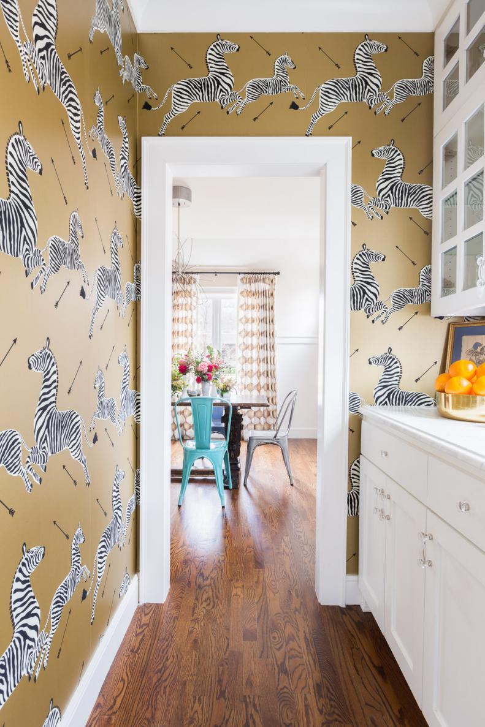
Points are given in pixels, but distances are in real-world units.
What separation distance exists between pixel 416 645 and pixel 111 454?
4.01ft

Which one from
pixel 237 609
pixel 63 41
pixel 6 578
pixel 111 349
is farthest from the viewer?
pixel 237 609

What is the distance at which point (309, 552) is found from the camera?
2.68 meters

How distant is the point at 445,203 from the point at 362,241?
0.38 meters

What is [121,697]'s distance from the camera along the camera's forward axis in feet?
5.05

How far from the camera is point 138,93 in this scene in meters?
2.12

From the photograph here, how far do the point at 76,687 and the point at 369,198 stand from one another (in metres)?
2.22

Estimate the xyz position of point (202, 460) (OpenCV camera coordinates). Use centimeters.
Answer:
(-42, 101, 466)

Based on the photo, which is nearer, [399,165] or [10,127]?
[10,127]

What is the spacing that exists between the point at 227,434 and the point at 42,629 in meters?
2.75

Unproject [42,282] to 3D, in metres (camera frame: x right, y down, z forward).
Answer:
(-0.50, -0.20, 1.11)

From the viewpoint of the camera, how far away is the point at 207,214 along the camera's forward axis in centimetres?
500

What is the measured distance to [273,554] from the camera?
8.71 feet

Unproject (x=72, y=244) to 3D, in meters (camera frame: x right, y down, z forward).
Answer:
(-0.50, -0.36, 1.33)

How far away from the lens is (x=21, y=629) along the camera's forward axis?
39.6 inches

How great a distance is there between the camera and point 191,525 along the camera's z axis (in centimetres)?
313

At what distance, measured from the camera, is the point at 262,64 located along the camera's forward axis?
212 cm

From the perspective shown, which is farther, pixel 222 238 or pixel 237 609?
pixel 222 238

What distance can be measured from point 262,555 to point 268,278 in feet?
14.0

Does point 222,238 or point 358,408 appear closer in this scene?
point 358,408

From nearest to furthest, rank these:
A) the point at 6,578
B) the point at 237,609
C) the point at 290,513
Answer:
the point at 6,578, the point at 237,609, the point at 290,513

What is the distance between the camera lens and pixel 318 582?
2.15m

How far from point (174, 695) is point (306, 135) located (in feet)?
7.78
